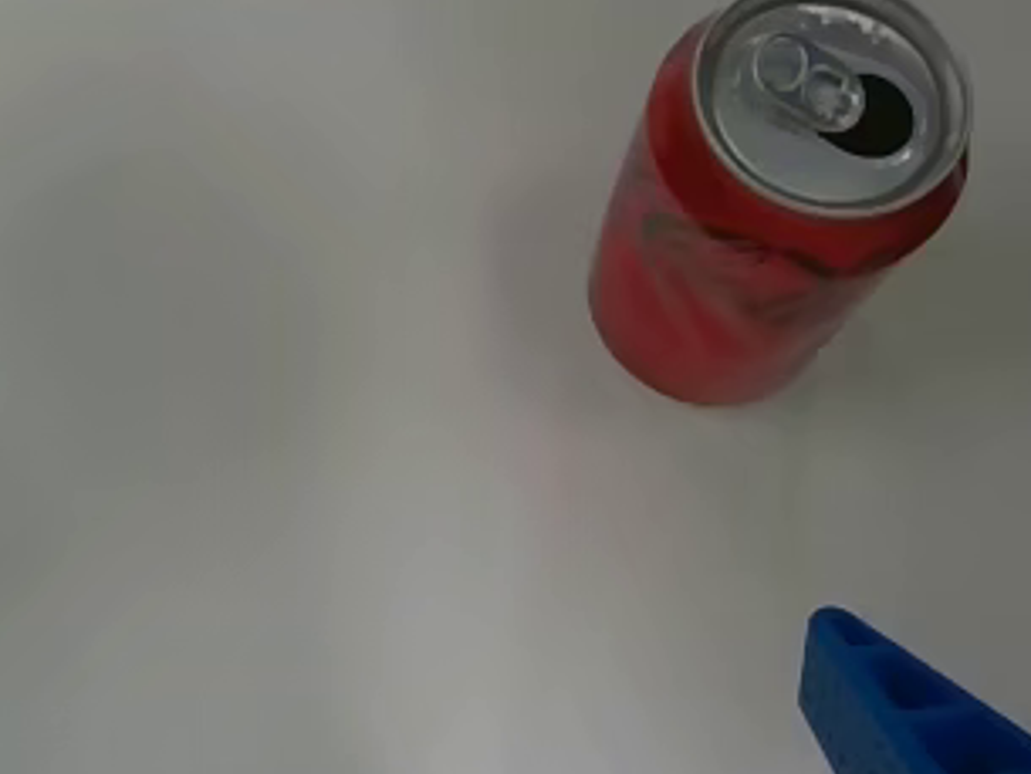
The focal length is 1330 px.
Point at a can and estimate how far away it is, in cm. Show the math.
Position in the image: (772, 167)
Edge pixels: (657, 77), (870, 285)
Size in the image = √((870 − 657)² + (285 − 77)²) = 298 px
Actual size ≈ 6.0 cm
Depth = focal length × actual size / size in the image = 1330 × 6.0 / 298 = 26.8 cm
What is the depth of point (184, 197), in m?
0.397
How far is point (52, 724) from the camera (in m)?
0.343
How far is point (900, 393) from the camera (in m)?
0.365
